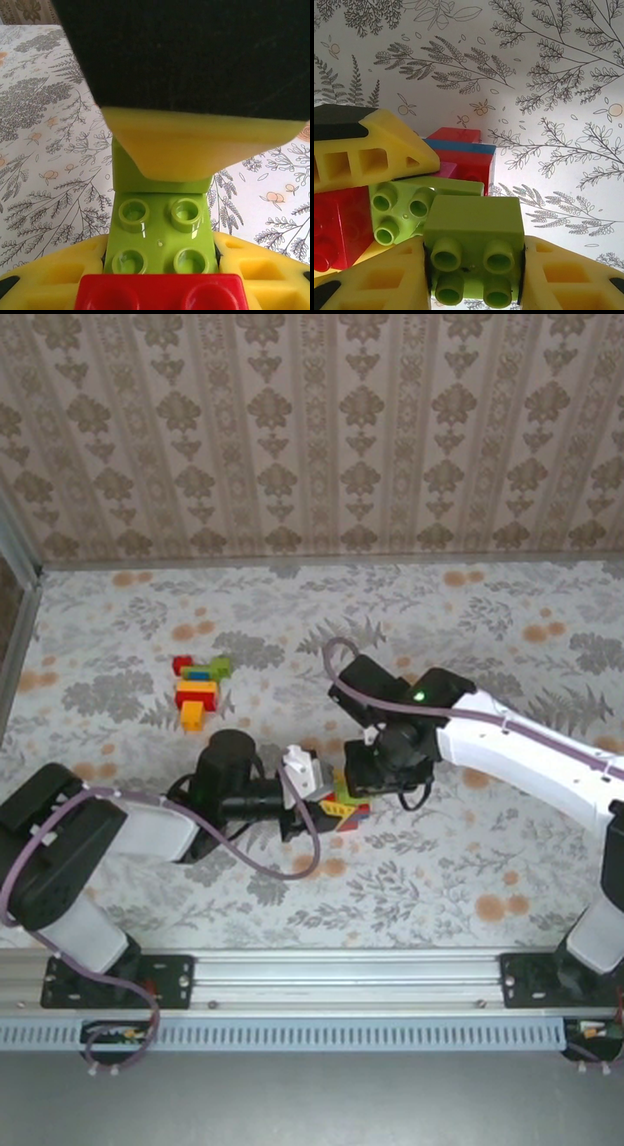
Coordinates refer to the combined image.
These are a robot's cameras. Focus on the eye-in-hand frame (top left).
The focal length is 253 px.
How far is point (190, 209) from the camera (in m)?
0.080
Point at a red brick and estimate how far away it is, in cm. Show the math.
Position in the image: (162, 294)
Endpoints: (78, 291), (244, 291)
Apparent size = 244 - 78 = 166 px
Real size ≈ 3.4 cm
Distance = focal length × real size / apparent size = 253 × 3.4 / 166 = 5.2 cm
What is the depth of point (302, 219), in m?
0.193
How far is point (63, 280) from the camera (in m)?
0.067
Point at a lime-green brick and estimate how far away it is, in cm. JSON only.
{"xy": [162, 240], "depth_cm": 7.4}
